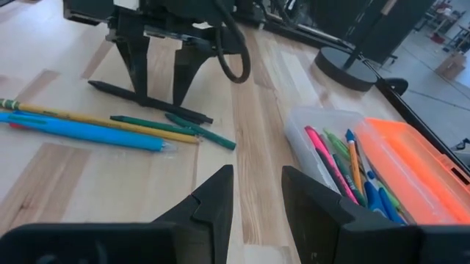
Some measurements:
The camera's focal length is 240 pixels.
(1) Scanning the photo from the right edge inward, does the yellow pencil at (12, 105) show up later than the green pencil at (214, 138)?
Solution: yes
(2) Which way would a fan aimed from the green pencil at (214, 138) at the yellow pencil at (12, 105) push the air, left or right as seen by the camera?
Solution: left
